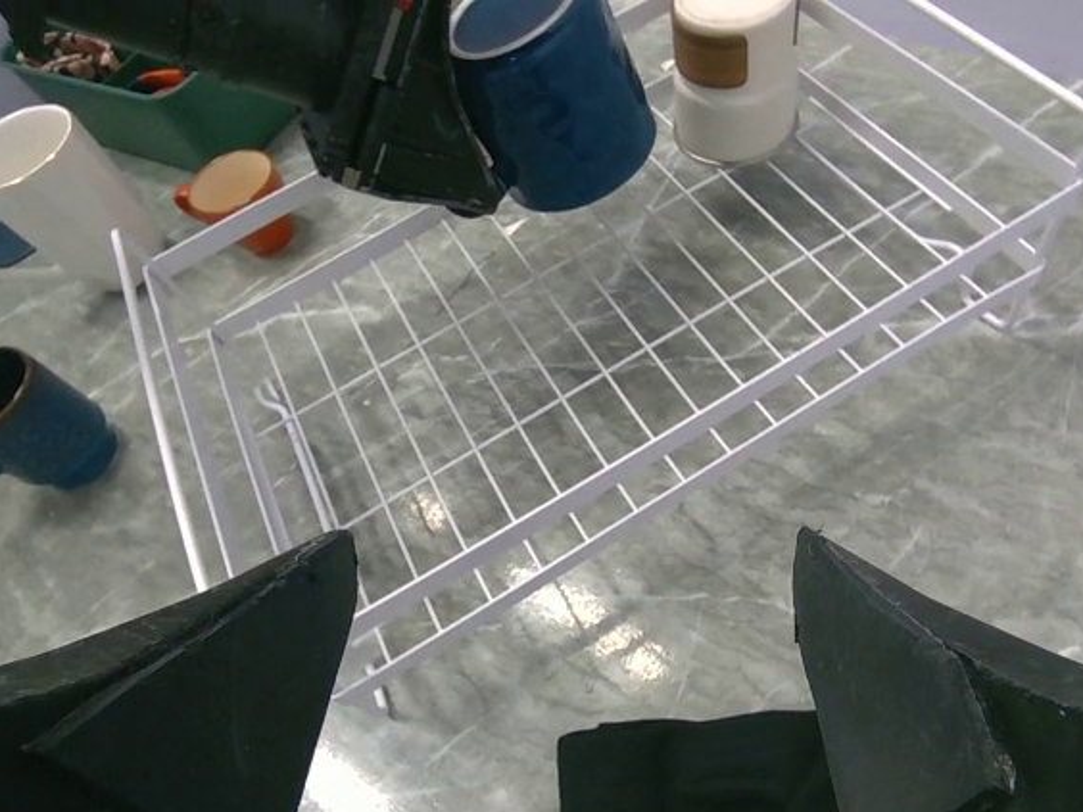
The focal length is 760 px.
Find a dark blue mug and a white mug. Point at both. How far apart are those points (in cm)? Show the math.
Dark blue mug: pixel (550, 85), depth ≈ 33.8 cm
White mug: pixel (738, 56), depth ≈ 39.5 cm
Offset in the image plane ≈ 10.5 cm
Depth offset = 39.5 − 33.8 = 5.7 cm
Straight-line distance = √(offset in the image plane² + depth offset²) = √(10.5² + 5.7²) = 11.9 cm
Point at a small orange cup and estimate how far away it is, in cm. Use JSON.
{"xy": [239, 177], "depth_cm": 52.7}
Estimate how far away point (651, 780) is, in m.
0.325
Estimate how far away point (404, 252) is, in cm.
53.8
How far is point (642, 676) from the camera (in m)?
0.361
